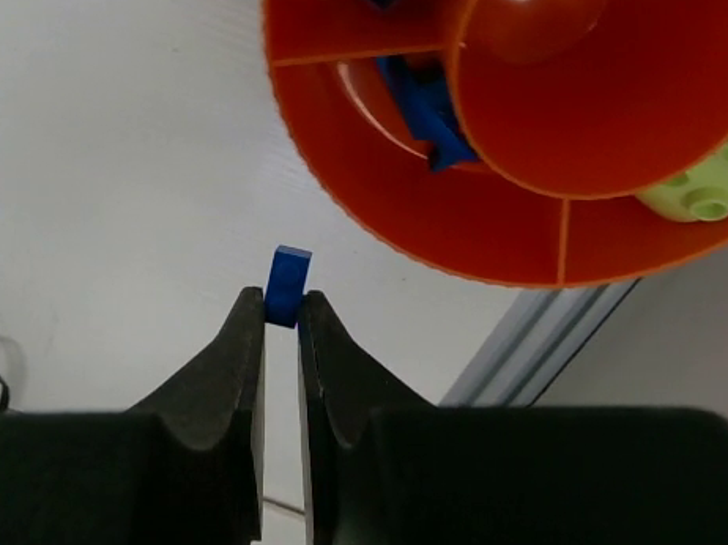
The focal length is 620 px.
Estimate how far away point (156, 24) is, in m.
0.249
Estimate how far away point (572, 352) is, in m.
0.323
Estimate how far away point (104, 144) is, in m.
0.281
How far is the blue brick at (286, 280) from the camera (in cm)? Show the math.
Physical size ≈ 1.8 cm
Edges: (276, 325), (295, 247)
Size in pixels = √((295 - 276)² + (325 - 247)²) = 80 px
Depth = focal length · physical size / size in pixels = 620 · 1.8 / 80 = 13.9 cm
